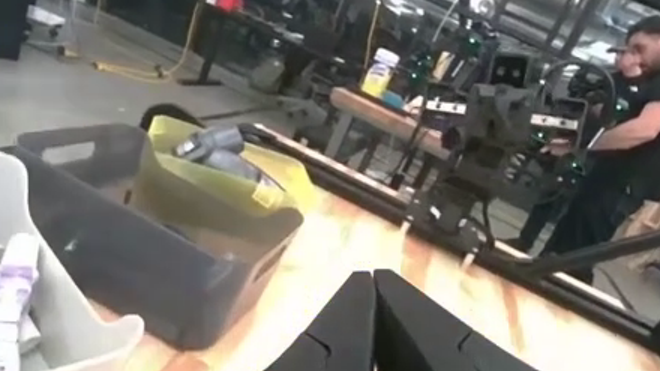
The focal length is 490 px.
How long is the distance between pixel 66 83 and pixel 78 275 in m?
3.487

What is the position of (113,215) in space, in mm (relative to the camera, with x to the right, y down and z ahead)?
(-144, 20, 321)

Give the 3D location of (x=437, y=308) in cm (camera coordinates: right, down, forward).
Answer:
(1.9, 2.1, 8.3)

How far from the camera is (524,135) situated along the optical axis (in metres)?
0.562

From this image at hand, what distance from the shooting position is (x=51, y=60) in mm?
3662

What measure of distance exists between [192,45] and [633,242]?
476.2 cm

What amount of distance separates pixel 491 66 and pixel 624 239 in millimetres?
330

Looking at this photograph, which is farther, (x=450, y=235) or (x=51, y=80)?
(x=51, y=80)

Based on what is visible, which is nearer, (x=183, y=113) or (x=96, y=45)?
(x=183, y=113)

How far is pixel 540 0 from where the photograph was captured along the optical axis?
4357 mm

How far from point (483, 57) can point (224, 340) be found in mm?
451

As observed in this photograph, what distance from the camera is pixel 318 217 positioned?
0.665m

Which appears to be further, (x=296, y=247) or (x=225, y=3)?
(x=225, y=3)

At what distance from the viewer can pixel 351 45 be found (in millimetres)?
4320

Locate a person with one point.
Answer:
[636,120]

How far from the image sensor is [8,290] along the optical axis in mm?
260

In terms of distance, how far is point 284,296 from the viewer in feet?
1.485

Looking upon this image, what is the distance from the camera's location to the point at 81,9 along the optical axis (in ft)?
15.701
